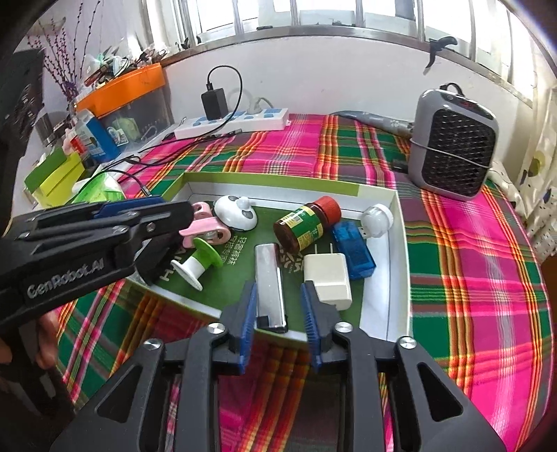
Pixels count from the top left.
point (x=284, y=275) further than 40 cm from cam no
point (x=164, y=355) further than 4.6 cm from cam yes
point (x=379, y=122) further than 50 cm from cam no
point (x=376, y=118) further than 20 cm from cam yes
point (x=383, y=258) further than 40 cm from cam no
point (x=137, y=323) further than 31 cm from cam no
